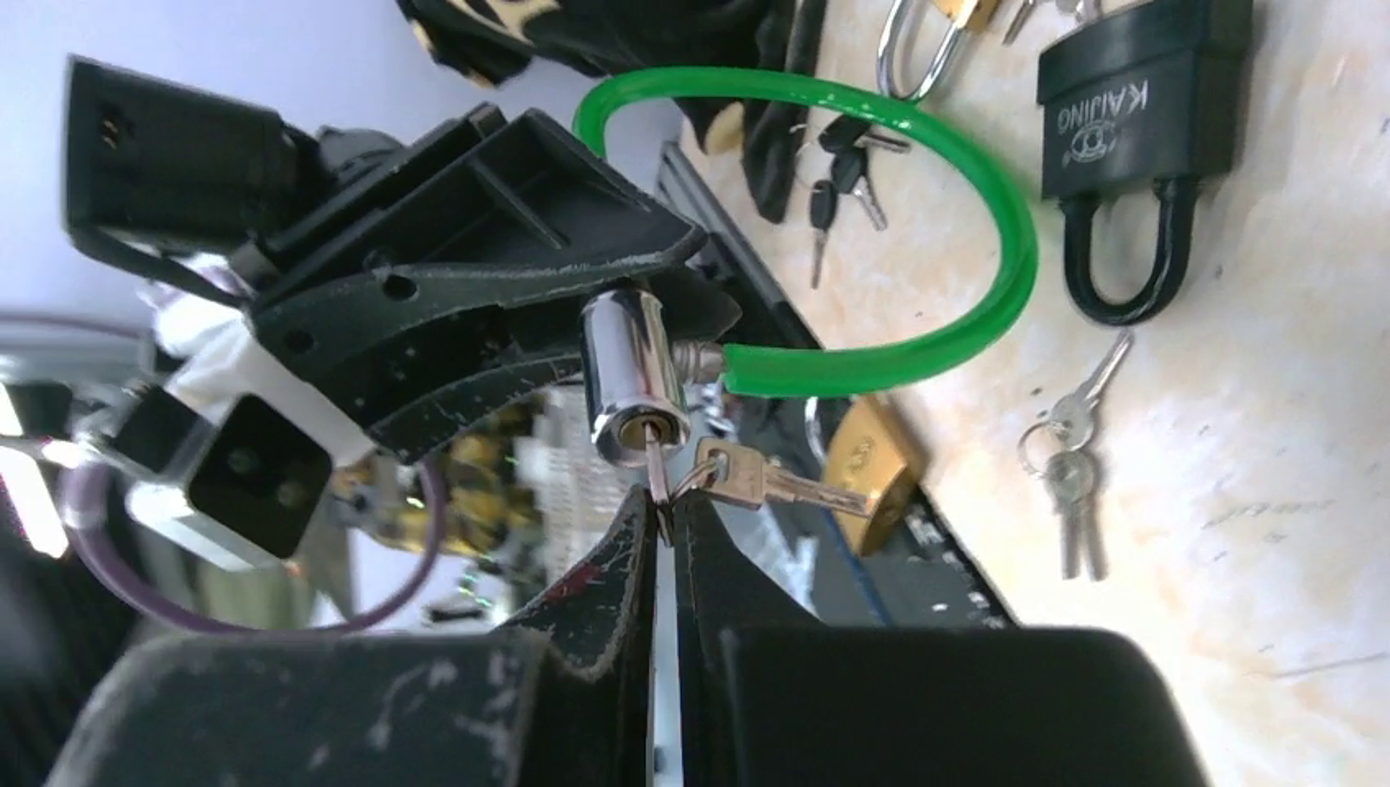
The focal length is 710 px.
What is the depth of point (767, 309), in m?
0.491
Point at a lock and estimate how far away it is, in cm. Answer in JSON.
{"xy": [1141, 72], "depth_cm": 18.9}
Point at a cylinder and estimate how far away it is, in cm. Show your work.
Position in the image: (635, 392)
Edge pixels: (585, 385), (673, 369)
Size in the image = √((673 − 585)² + (385 − 369)²) = 89 px
Real size ≈ 2.0 cm
Distance from the camera = focal length × real size / size in the image = 710 × 2.0 / 89 = 16.0 cm
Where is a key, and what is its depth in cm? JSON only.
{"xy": [749, 482], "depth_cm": 14.7}
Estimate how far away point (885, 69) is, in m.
0.337
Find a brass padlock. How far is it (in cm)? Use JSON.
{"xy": [876, 459], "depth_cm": 33.3}
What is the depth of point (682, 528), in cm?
11.6
